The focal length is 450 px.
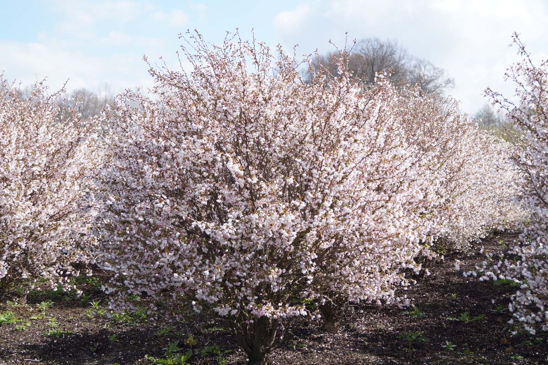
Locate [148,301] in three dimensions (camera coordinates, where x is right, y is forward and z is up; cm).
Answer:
(-221, 795, -210)

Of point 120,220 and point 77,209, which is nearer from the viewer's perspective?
point 120,220

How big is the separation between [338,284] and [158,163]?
2.59 metres

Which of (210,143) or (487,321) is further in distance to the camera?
(487,321)

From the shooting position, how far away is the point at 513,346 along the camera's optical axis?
6102mm

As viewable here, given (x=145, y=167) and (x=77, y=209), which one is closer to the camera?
(x=145, y=167)

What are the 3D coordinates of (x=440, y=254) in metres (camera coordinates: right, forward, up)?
(4.18, 11.31, -1.80)

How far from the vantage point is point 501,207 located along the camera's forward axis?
40.6ft

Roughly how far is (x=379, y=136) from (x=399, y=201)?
0.94 m

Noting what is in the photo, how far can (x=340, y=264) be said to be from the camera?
5438mm

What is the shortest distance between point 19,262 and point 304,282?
198 inches

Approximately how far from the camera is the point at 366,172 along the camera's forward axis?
534cm

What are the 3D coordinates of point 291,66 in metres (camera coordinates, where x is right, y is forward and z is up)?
(0.24, 6.13, 1.57)

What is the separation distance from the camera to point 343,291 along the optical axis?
5602 mm

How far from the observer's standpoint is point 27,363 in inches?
247

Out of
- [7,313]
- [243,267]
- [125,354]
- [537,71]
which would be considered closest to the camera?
[243,267]

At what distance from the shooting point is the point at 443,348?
6340 mm

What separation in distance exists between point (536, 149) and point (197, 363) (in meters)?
5.11

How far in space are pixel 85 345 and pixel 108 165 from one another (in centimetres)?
294

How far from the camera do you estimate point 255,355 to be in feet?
18.7

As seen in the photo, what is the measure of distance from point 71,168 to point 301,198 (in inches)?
203

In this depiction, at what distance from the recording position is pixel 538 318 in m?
4.11

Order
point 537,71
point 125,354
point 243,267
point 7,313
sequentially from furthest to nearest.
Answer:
point 7,313 > point 125,354 > point 537,71 > point 243,267
